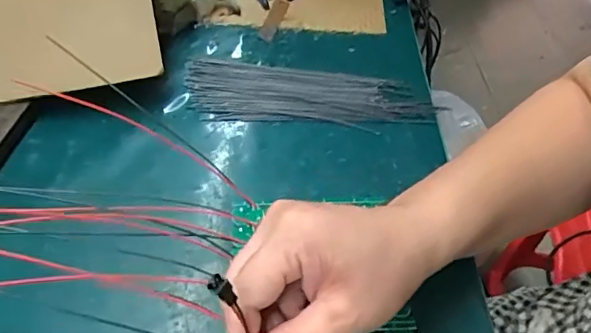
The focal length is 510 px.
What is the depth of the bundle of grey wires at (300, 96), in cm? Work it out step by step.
Edges: (189, 101), (446, 107)
Real span ~ 23.8 cm
Apparent span = sqrt((446 - 189)**2 + (107 - 101)**2) = 257 px
Distance from the camera = focal length * real span / apparent span = 510 * 23.8 / 257 = 47.2 cm
